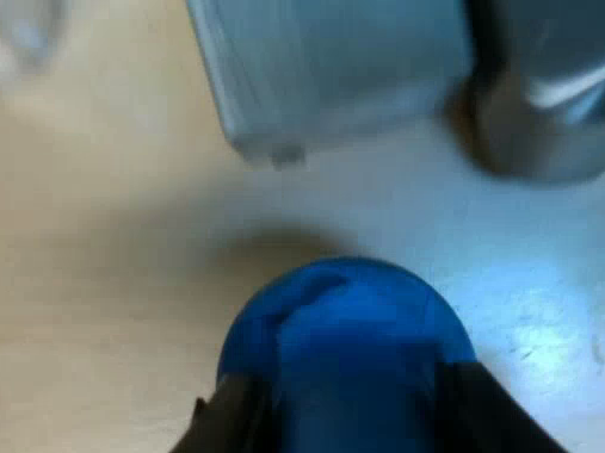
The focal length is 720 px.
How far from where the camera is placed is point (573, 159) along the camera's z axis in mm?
159

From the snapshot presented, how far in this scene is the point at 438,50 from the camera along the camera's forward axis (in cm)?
14.6

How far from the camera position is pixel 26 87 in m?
0.202

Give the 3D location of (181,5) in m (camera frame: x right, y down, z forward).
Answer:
(-0.032, -0.059, 0.200)

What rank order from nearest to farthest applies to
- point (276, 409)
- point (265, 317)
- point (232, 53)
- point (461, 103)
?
point (276, 409) → point (265, 317) → point (232, 53) → point (461, 103)

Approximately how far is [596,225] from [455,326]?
0.088 m

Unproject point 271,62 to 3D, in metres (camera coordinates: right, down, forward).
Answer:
(-0.006, -0.033, 0.148)

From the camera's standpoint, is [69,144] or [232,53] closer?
[232,53]

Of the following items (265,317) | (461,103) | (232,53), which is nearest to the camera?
(265,317)

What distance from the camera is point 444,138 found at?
199mm

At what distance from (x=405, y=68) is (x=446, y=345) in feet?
0.188

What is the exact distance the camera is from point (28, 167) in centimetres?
20.3

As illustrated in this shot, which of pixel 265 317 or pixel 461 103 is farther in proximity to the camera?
pixel 461 103

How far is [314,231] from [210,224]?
29 millimetres

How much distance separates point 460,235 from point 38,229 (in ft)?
0.381

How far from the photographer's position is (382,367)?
4.20 inches

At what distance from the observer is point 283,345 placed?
117 millimetres

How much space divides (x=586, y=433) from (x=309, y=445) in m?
0.138

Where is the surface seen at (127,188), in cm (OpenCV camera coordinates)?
(-4.8, -1.0, 20.2)

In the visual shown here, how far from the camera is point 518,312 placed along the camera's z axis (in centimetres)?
19.9

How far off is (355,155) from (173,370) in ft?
0.257

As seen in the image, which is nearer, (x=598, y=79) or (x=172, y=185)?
(x=598, y=79)

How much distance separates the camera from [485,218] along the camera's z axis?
199 mm
